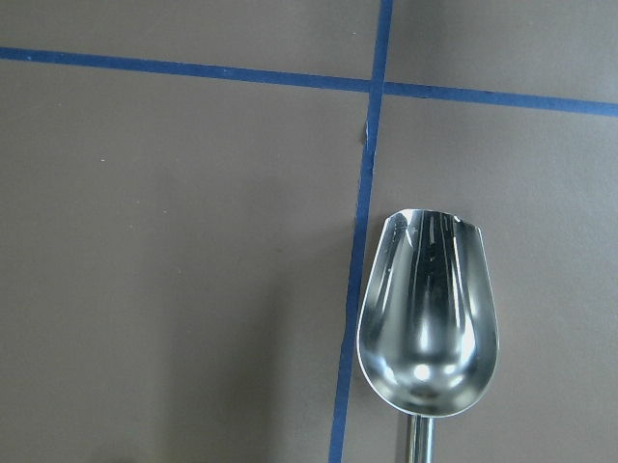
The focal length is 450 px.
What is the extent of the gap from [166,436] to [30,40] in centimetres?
34.4

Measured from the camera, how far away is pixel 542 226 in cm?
34.8

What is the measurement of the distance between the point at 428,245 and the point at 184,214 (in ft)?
0.635

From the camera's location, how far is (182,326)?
35.8 cm

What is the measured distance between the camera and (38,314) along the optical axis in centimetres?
36.2

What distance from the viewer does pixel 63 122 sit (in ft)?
1.202

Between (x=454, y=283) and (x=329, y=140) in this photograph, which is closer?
(x=454, y=283)

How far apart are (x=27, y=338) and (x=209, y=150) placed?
21.2 centimetres

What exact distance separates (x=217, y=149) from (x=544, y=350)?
30.1cm

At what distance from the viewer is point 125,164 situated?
36.3cm

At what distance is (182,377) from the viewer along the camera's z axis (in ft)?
1.170

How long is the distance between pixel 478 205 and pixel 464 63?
0.114 metres

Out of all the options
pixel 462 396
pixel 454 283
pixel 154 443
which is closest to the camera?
pixel 462 396

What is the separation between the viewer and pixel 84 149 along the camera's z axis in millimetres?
365

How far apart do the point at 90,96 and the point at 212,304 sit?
0.649 ft

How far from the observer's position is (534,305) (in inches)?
13.68

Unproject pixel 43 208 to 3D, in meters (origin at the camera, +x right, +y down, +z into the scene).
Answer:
(-0.218, -0.017, 0.365)

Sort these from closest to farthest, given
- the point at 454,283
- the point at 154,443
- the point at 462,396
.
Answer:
the point at 462,396, the point at 454,283, the point at 154,443

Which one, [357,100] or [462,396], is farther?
[357,100]

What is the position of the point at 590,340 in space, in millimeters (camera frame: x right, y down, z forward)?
(217, 86, 345)

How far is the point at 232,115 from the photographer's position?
36.1 centimetres

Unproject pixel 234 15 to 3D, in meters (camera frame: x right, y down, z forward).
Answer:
(-0.062, -0.174, 0.363)
